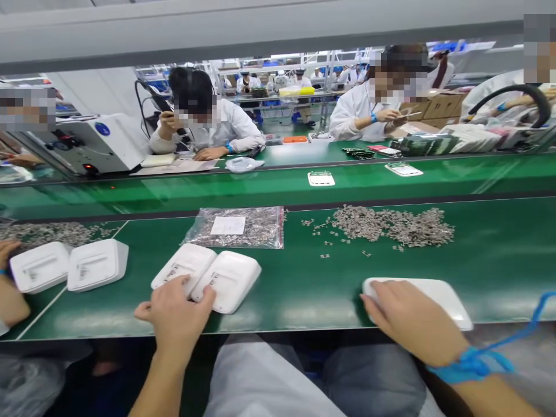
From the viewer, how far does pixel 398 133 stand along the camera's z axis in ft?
4.462

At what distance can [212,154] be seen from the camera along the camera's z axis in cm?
93.3

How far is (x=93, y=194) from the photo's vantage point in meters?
0.924

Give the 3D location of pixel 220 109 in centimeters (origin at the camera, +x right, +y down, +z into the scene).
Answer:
(-29.2, -66.7, 92.9)

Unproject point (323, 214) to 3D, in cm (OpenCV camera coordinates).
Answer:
(13.2, 2.3, 52.5)

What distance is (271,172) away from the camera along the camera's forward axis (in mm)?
1254

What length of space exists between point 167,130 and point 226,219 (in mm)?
725

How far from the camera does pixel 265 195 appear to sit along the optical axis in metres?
1.399

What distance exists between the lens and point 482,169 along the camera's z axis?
0.912 metres

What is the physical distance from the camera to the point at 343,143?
42.02 inches

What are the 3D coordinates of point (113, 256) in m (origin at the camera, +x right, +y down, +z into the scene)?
(-0.377, 0.146, 0.417)

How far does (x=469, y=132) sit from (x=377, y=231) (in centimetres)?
88.9

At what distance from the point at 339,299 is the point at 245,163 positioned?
73.1cm

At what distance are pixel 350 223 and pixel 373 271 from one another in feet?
0.521

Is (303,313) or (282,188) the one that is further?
(282,188)

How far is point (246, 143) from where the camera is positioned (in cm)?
100.0

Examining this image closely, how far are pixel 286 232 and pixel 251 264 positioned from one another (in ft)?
0.502

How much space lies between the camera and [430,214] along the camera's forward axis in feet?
1.484

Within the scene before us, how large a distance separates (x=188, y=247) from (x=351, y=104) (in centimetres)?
121.1
